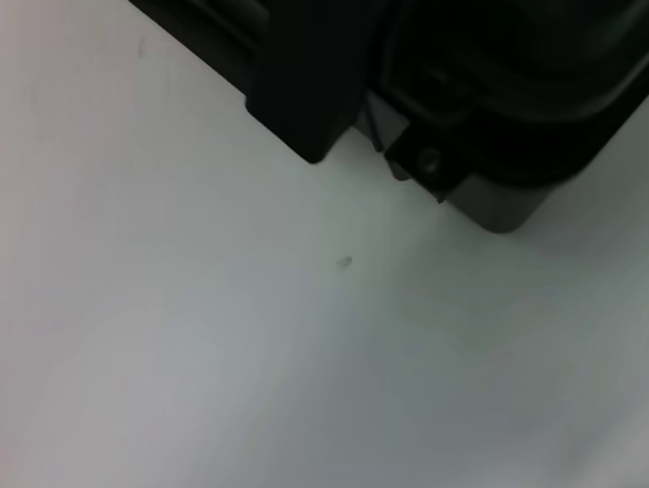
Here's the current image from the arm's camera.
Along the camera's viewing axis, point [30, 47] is 0.331 m out.
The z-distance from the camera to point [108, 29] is 0.329 m.
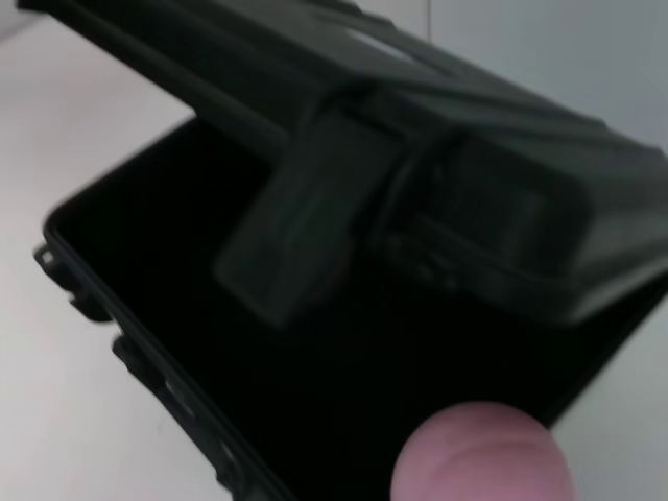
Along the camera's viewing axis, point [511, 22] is 0.473 m out.
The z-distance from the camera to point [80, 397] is 0.388 m.
